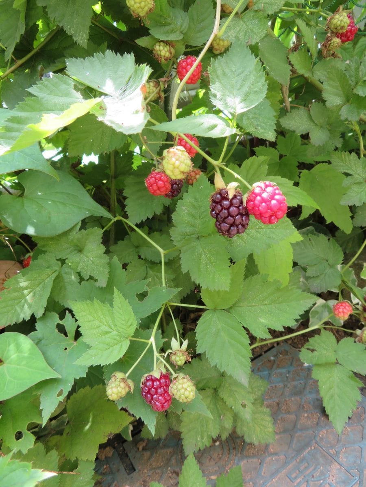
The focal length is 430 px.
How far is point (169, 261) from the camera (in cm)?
30.4
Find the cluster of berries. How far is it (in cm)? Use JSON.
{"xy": [158, 383], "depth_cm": 21.8}
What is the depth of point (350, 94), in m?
0.30
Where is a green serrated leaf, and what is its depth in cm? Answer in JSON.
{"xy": [200, 239], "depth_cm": 24.6}
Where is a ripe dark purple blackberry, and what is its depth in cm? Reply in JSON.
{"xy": [229, 212], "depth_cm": 19.8}
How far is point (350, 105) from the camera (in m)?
0.30
